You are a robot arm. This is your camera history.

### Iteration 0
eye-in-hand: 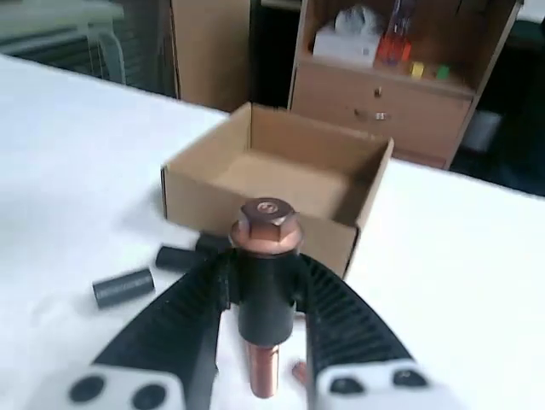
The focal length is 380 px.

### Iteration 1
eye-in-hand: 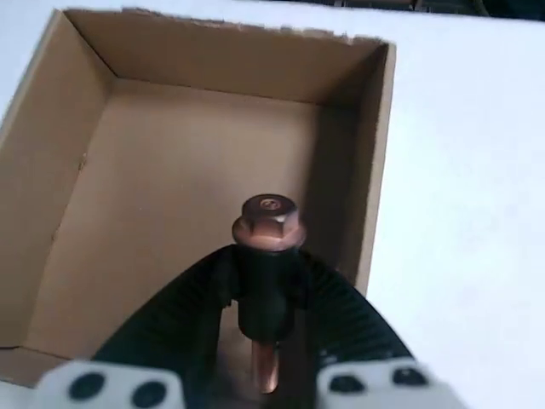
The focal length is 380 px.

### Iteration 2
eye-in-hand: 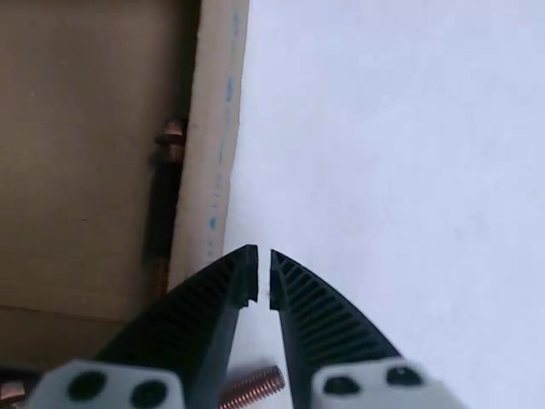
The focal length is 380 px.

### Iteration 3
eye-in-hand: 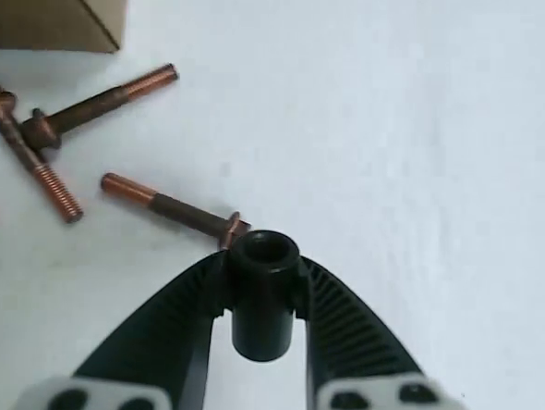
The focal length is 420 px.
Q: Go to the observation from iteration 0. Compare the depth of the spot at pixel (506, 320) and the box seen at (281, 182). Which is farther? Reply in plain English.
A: Measured from the camera, the farther of the spot at pixel (506, 320) and the box seen at (281, 182) is the box seen at (281, 182).
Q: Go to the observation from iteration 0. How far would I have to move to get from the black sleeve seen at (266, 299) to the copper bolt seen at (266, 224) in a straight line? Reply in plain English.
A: The straight-line distance between the black sleeve seen at (266, 299) and the copper bolt seen at (266, 224) is 27mm.
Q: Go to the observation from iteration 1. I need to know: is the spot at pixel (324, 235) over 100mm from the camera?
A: Yep.
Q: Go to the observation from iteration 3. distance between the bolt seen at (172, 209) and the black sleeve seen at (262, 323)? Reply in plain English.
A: The bolt seen at (172, 209) and the black sleeve seen at (262, 323) are 81mm apart.
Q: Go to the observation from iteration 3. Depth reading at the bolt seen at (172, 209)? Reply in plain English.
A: The photo places the bolt seen at (172, 209) at a depth of 189mm.
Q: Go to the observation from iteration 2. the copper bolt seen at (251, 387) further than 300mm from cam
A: Nope.
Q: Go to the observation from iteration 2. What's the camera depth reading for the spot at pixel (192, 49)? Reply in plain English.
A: The estimated depth of the spot at pixel (192, 49) from the camera is 171mm.
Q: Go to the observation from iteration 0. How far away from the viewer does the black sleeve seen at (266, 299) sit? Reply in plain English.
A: From where the picture was taken, the black sleeve seen at (266, 299) is about 125mm away.
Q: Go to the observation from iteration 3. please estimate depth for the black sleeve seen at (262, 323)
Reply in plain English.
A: The black sleeve seen at (262, 323) has a depth from the camera of 128mm.
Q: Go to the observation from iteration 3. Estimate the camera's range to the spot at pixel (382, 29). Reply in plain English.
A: The range from the camera to the spot at pixel (382, 29) is 204mm.
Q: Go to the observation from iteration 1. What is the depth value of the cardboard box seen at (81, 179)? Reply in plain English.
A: The cardboard box seen at (81, 179) lies at roughly 223mm from the camera.
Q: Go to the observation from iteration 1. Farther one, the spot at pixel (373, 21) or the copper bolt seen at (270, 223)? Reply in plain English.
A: For the spot at pixel (373, 21) versus the copper bolt seen at (270, 223), the deeper object is the spot at pixel (373, 21).
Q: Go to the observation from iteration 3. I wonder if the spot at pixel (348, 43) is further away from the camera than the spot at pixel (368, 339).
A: Yep.
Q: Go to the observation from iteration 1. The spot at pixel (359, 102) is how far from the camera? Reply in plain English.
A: The z-distance from the camera to the spot at pixel (359, 102) is 221mm.
